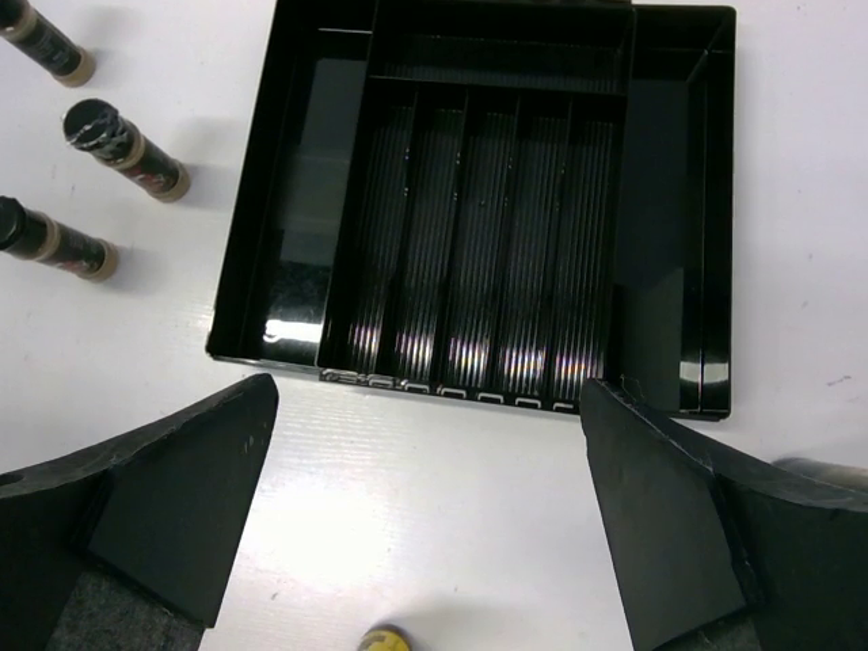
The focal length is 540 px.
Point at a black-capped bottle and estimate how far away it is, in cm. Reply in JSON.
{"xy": [95, 128], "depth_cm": 38.2}
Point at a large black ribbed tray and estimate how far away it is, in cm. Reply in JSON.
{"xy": [483, 210], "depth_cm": 45.4}
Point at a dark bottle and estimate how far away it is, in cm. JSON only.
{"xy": [31, 236], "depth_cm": 38.6}
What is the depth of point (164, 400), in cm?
45.4
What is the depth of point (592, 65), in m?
0.46
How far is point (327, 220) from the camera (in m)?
0.47
